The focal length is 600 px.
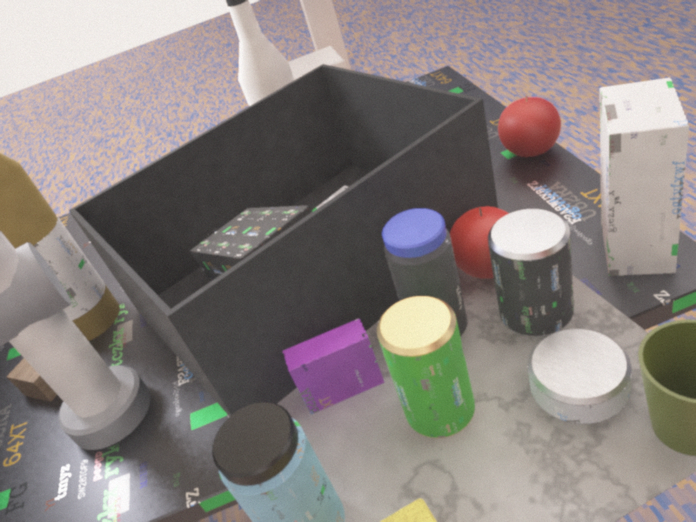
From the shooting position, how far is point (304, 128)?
876 millimetres

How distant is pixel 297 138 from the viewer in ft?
2.87

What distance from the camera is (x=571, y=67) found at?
8.088ft

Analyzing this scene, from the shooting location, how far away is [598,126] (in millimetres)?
2080

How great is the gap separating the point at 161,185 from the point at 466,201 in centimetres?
38.7

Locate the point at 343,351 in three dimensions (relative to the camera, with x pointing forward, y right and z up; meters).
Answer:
(0.565, -0.005, -0.085)

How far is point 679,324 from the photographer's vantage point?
18.40 inches

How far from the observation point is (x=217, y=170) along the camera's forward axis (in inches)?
32.06

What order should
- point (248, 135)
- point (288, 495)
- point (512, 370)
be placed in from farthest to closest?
point (248, 135)
point (512, 370)
point (288, 495)

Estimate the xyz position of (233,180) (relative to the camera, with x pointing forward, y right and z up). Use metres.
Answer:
(0.834, -0.159, 0.112)

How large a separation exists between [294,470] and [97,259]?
661 mm

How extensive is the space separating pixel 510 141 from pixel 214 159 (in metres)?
0.40

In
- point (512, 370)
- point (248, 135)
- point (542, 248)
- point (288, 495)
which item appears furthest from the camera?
point (248, 135)

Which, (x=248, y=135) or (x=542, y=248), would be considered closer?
(x=542, y=248)

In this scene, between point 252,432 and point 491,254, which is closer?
point 252,432

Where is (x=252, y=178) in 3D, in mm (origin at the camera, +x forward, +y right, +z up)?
(853, -136, 117)

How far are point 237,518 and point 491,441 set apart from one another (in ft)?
3.11

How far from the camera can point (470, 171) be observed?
0.68 metres

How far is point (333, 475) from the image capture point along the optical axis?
1.781 ft

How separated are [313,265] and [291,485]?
0.22 m

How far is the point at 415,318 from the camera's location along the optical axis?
493mm

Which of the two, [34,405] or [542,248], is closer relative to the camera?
[542,248]

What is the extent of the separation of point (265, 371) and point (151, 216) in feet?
0.99
